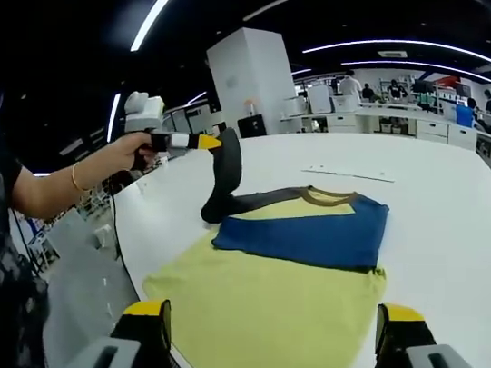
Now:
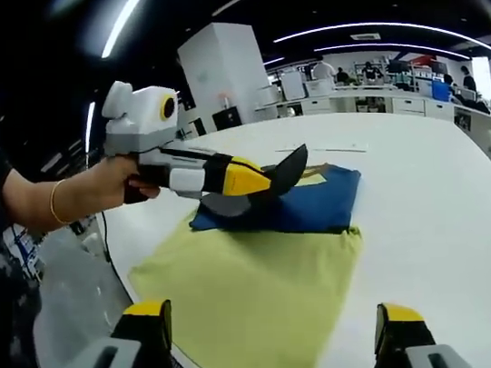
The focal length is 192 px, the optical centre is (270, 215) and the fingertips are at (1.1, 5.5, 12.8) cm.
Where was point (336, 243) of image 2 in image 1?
[361, 283]
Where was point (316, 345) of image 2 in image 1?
out of view
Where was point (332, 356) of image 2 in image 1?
out of view
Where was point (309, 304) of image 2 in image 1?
[328, 341]
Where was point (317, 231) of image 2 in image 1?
[343, 267]
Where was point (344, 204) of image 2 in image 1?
[371, 241]
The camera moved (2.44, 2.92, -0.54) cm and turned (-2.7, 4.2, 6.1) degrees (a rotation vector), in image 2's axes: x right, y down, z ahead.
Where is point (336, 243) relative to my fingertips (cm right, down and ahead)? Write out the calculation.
In image 1: (361, 283)
Lens distortion: too large to triangulate
Depth ≈ 24.7 cm
Right of the camera ≈ 8.9 cm
Down from the camera ≈ 3.9 cm
Offset = (right, down, depth) - fingertips = (8.9, 3.9, 24.7) - (1.1, 5.5, 12.8) = (7.8, -1.6, 11.9) cm
Between the fingers? no
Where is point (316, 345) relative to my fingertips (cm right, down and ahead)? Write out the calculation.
In image 1: out of view, so can't triangulate
Depth ≈ 15.0 cm
Right of the camera ≈ 4.4 cm
Down from the camera ≈ 12.6 cm
Offset = (right, down, depth) - fingertips = (4.4, 12.6, 15.0) - (1.1, 5.5, 12.8) = (3.3, 7.1, 2.2) cm
Between the fingers? no
